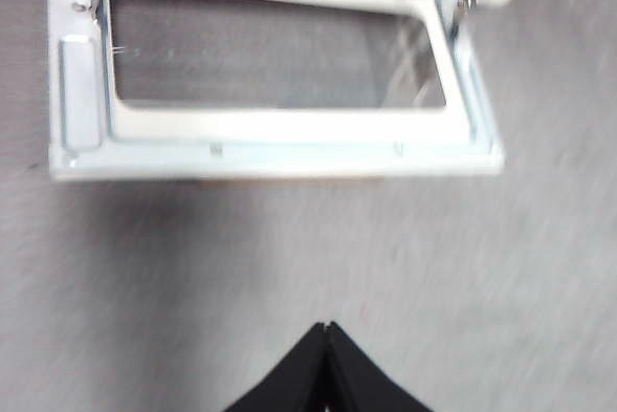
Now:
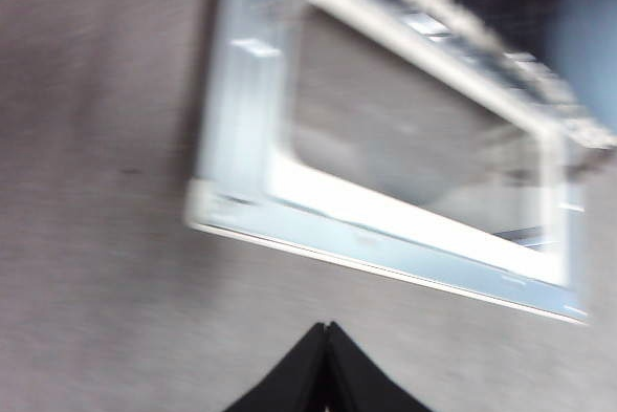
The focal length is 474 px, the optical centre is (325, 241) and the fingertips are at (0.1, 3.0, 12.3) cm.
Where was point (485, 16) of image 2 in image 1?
out of view
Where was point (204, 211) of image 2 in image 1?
[59, 164]
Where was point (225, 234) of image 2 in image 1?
[89, 178]
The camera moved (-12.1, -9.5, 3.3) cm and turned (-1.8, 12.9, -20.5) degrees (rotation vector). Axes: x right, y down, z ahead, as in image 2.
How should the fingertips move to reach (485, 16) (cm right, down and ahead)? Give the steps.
Match in image 1: out of view, so can't triangulate
Estimated depth ≈ 28.4 cm
Right of the camera = (x - centre x) * depth / focal length = (485 - 325) * 28.4 / 474 = 9.6 cm
Down from the camera = (y - centre y) * depth / focal length = (16 - 241) * 28.4 / 474 = -13.5 cm
From the fingertips = (right, down, depth) - fingertips = (9.6, -13.5, 28.4) - (0.1, 3.0, 12.3) = (9.5, -16.5, 16.1) cm
Would the fingertips close on that exact spot? no
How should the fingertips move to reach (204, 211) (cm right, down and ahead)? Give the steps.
Match in image 1: (59, 164)
Lens distortion: small
Without the rotation = (59, 164) rotated by (1.8, -12.9, 20.5) degrees = (-47, 10)
Parallax in x = -47 - 204 = -251 px
Pixels from centre = -47 - 325 = -372 px
Depth = (focal length * move right - pixels from centre * move ahead) / parallax = (474 * (-12.1) - (-372) * 3.3) / (-251) = (-5735.4 - (-1227.6)) / (-251) = -4507.8 / (-251) = 18.0 cm
Right of the camera = (x - centre x) * depth / focal length = (204 - 325) * 18.0 / 474 = -4.6 cm
Down from the camera = (y - centre y) * depth / focal length = (211 - 241) * 18.0 / 474 = -1.1 cm
From the fingertips = (right, down, depth) - fingertips = (-4.6, -1.1, 18.0) - (0.1, 3.0, 12.3) = (-4.7, -4.1, 5.7) cm
Would the fingertips close on that exact spot? no
